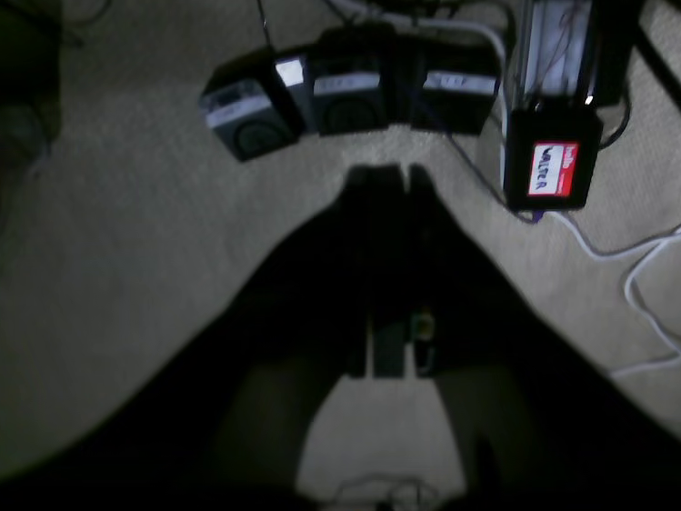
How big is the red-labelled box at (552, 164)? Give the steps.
Actual size ≈ 12.5 cm
Endpoints: (550, 210), (555, 107)
Size in the image = sqrt((555 - 550)^2 + (210 - 107)^2) = 103 px
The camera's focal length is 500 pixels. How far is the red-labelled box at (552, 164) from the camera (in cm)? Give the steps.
Depth = focal length * actual size / size in the image = 500 * 12.5 / 103 = 60.7 cm
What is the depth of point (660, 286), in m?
0.84
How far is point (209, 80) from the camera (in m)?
0.60
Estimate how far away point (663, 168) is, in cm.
69.4
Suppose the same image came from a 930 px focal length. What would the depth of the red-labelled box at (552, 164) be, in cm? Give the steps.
Depth = focal length * actual size / size in the image = 930 * 12.5 / 103 = 112.9 cm
